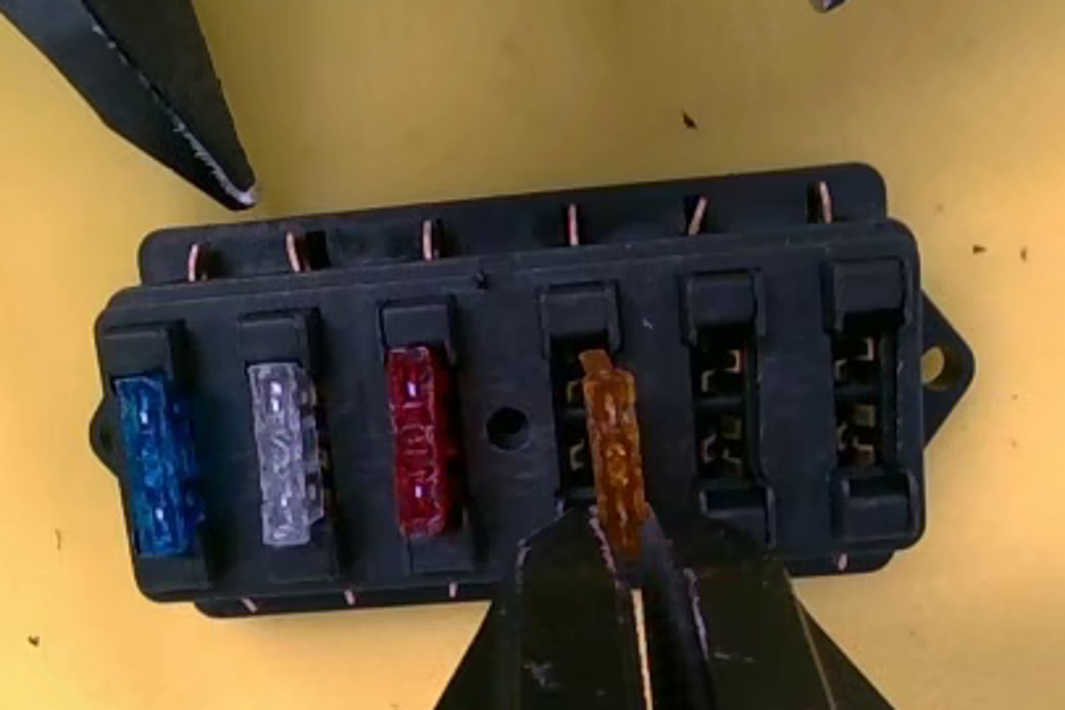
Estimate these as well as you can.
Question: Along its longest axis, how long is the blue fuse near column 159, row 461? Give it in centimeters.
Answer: Best guess, 2.0cm.

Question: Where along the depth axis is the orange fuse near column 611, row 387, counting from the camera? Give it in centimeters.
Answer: Close to 10.5cm.

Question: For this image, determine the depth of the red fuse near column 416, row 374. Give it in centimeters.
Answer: 10.5cm, roughly.

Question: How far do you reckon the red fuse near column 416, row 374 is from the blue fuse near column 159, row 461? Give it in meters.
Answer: Close to 0.030m.

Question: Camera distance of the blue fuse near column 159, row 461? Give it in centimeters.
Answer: Roughly 10.9cm from the viewpoint.

